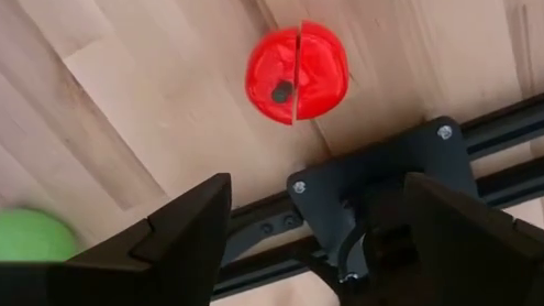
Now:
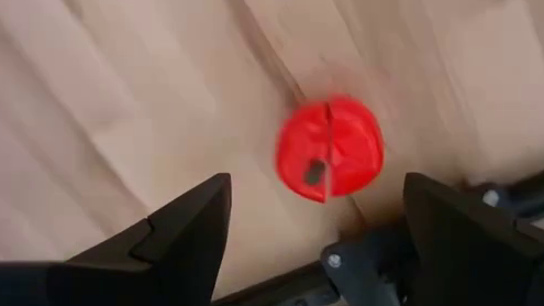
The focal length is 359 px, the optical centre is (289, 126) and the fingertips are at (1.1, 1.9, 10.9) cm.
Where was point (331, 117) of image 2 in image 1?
[300, 41]
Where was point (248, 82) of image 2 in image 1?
[223, 8]
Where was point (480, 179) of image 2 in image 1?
[437, 116]
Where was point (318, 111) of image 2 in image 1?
[288, 35]
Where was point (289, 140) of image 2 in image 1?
[259, 62]
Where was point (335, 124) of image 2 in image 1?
[304, 47]
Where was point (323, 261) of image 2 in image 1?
[289, 187]
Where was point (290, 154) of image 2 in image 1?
[260, 76]
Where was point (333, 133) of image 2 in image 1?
[301, 56]
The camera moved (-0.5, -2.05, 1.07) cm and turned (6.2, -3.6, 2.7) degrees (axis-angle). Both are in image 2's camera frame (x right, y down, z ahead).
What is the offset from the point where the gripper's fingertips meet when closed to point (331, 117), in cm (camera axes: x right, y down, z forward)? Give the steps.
Match in image 1: (300, 41)
Lens distortion: small
Corrected for the turn = (300, 41) rotated by (-6.2, 3.6, -2.7) degrees = (319, 80)
Parallax in y = 80 - 117 = -37 px
Pixels from centre = 80 - 126 = -46 px
Depth = (focal length · move down - pixels from centre · move ahead) / parallax = (359 · (-2.05) - (-46) · 1.07) / (-37) = (-735.95 - (-49.22)) / (-37) = -686.73 / (-37) = 18.6 cm
Right of the camera = (x - centre x) · depth / focal length = (331 - 289) · 18.6 / 359 = 2.2 cm
Down from the camera = (y - centre y) · depth / focal length = (117 - 126) · 18.6 / 359 = -0.5 cm
Offset = (right, down, depth) - fingertips = (2.2, -0.5, 18.6) - (1.1, 1.9, 10.9) = (1.1, -2.4, 7.7) cm
Between the fingers? no
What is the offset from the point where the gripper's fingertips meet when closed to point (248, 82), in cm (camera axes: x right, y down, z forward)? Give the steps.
Match in image 1: (223, 8)
Lens distortion: small
Corrected for the turn = (223, 8) rotated by (-6.2, 3.6, -2.7) degrees = (243, 53)
Parallax in y = 53 - 82 = -29 px
Pixels from centre = 53 - 126 = -73 px
Depth = (focal length · move down - pixels from centre · move ahead) / parallax = (359 · (-2.05) - (-73) · 1.07) / (-29) = (-735.95 - (-78.11)) / (-29) = -657.84 / (-29) = 22.7 cm
Right of the camera = (x - centre x) · depth / focal length = (248 - 289) · 22.7 / 359 = -2.6 cm
Down from the camera = (y - centre y) · depth / focal length = (82 - 126) · 22.7 / 359 = -2.8 cm
Offset = (right, down, depth) - fingertips = (-2.6, -2.8, 22.7) - (1.1, 1.9, 10.9) = (-3.7, -4.7, 11.8) cm
Between the fingers? no
